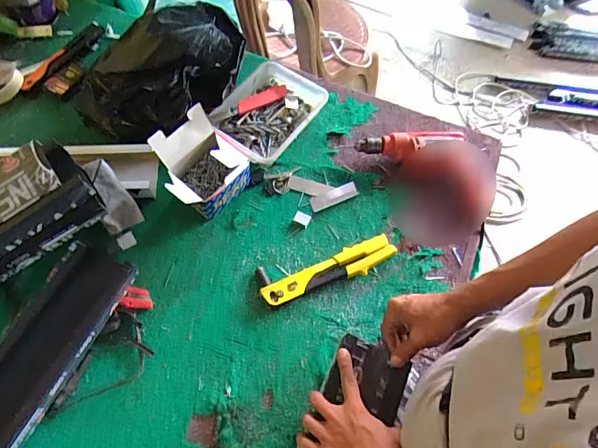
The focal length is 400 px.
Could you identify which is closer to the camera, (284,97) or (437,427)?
(437,427)

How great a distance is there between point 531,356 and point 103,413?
0.59 m

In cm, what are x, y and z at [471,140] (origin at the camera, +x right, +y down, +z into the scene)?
(35.0, -17.1, 84.8)

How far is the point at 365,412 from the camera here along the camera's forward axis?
51.1 centimetres

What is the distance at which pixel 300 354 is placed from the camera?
0.66 meters

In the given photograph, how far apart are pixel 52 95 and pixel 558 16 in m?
2.35

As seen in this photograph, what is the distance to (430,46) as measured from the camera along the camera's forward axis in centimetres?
204.8

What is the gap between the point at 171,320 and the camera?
0.66 m

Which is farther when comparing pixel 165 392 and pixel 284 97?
pixel 284 97

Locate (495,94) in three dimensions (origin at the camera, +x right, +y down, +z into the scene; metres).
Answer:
(0.879, -0.584, 1.882)

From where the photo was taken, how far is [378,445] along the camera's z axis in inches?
18.62

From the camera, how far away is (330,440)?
49.7 cm

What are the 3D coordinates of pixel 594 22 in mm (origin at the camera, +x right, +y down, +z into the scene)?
(1531, -1052, 2217)

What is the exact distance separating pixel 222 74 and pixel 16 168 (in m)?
0.40

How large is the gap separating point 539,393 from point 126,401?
562 mm

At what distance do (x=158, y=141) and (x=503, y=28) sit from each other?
2.26 metres

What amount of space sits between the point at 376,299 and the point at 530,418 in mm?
430

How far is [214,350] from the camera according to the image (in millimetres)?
649

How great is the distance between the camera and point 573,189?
171.3 centimetres

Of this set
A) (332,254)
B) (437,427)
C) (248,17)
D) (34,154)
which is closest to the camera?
(437,427)

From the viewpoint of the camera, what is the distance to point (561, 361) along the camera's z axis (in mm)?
274

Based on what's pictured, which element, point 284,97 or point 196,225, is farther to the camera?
point 284,97

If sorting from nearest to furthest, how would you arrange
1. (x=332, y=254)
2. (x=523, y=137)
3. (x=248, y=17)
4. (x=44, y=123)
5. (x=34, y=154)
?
(x=34, y=154) → (x=332, y=254) → (x=44, y=123) → (x=248, y=17) → (x=523, y=137)
